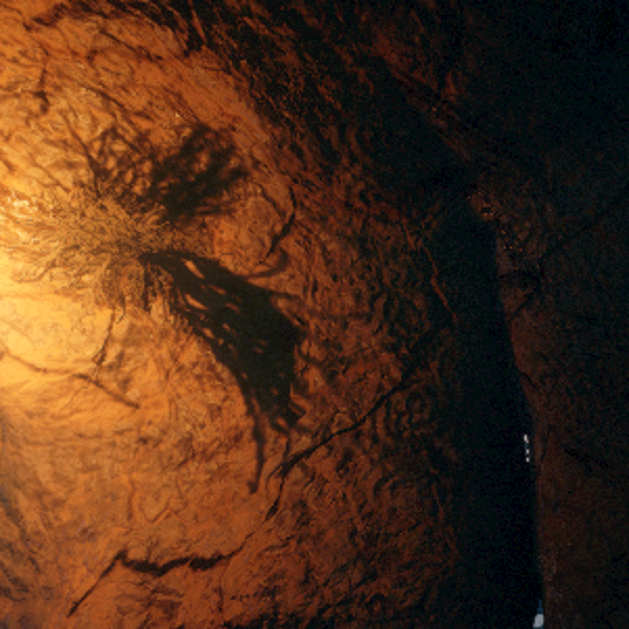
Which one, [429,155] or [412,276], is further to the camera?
[412,276]

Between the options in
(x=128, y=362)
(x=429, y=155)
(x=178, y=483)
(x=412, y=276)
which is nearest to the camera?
(x=429, y=155)

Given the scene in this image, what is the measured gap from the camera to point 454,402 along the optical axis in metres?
4.63

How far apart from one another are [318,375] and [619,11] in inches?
126

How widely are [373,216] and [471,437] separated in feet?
6.03

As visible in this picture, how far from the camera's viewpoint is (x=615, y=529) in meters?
3.46

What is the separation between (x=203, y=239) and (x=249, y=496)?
7.10ft

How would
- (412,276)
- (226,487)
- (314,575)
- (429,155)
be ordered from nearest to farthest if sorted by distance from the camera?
(314,575)
(429,155)
(412,276)
(226,487)

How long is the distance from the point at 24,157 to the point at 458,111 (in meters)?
3.44

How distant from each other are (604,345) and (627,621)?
1.76 m

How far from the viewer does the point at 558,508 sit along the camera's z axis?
386 centimetres

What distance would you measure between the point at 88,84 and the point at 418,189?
2355mm

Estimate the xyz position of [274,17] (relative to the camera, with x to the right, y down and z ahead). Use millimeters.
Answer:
(-182, -1668, 4139)

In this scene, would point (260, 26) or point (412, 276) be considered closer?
point (260, 26)

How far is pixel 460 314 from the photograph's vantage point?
16.1 feet

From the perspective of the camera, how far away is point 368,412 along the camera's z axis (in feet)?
16.1

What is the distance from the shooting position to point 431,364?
15.9 ft

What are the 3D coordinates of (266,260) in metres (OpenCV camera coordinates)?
(-0.35, -0.42, 5.68)

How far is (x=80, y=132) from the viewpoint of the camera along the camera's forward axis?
554 cm

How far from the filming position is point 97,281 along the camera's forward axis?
596 cm

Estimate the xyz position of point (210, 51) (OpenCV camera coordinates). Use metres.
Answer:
(-0.57, -1.53, 4.35)

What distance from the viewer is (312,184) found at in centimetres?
507
